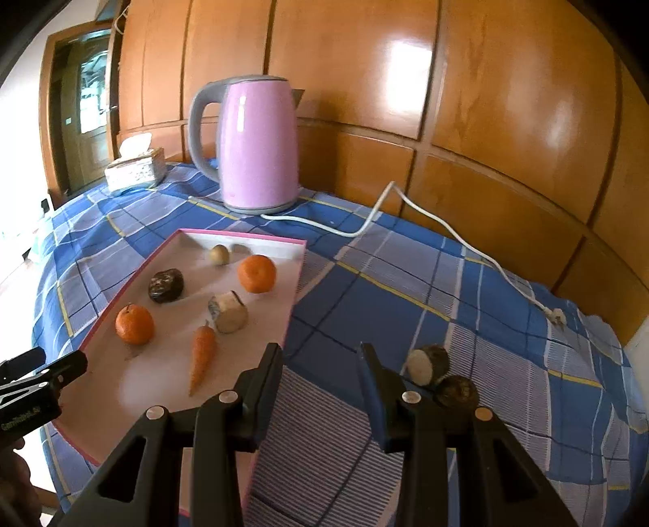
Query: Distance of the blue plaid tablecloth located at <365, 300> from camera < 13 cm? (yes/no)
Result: no
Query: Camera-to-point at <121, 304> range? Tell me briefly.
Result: Roughly 20.9 cm from the viewpoint.
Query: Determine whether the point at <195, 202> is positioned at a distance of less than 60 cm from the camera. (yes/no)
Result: yes
